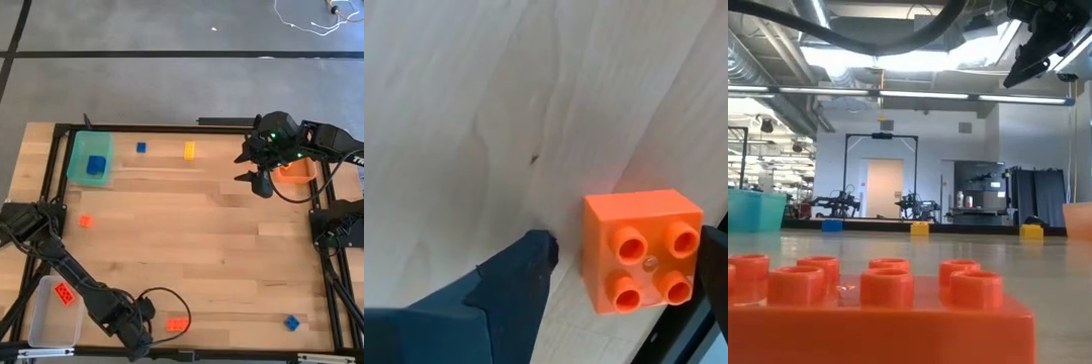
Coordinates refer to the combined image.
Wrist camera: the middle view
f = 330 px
1. Quick one: depth of the small red-orange block at [642, 251], in inches? No need to be exact. Don't use digits.
three inches
2. Quick one: depth of the point at [501, 136], in inches? No need to be exact. Don't use digits.
three inches
3. Quick one: depth of the point at [460, 320], in inches? No need to be exact. Don't use digits.
two inches
4. Quick one: depth of the point at [432, 251], in inches? No need to be exact. Don't use digits.
four inches
5. Quick one: depth of the point at [502, 334], in inches? No need to be exact. Don't use digits.
three inches
6. Quick one: depth of the point at [573, 334], in inches? No need to be exact. Don't use digits.
four inches
7. Quick check: how far is the point at [460, 320] from the small red-orange block at [642, 251], in inches? No need to be exact. Don't use digits.
two inches
8. What's the camera depth reading for the point at [538, 106], in inches? No need to be exact. Don't use digits.
three inches
